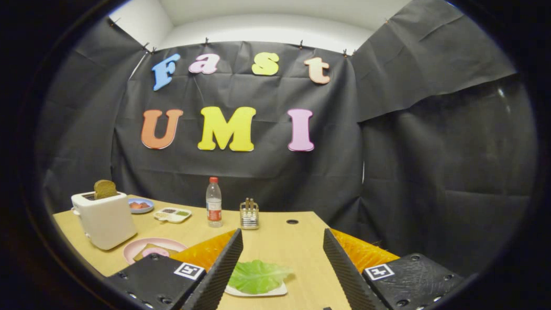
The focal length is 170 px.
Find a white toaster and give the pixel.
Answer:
(104, 219)

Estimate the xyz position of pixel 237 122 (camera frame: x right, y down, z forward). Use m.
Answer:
(-0.242, -0.235, 1.030)

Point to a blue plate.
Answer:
(141,205)

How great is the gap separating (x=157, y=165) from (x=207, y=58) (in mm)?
959

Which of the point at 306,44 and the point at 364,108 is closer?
the point at 364,108

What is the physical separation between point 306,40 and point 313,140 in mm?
1064

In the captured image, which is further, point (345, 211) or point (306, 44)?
point (306, 44)

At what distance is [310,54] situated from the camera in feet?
3.608

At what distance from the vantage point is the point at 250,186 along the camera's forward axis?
3.268 feet

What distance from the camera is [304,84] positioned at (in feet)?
3.541

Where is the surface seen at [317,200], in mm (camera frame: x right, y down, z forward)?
(263, 334, 1025)

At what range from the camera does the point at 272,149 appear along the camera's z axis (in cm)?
103.6

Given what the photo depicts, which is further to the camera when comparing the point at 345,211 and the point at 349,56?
the point at 349,56

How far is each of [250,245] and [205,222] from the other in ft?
0.930

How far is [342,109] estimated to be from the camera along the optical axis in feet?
3.482

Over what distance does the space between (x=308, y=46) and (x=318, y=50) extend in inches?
3.78

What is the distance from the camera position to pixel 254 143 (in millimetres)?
1032

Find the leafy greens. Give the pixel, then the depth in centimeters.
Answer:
(256, 276), 27.9 centimeters

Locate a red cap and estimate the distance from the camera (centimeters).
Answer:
(213, 180), 62.8 centimeters

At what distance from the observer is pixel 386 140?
2.559ft

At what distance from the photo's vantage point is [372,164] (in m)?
0.907

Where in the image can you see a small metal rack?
[249,214]

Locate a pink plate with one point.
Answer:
[133,249]
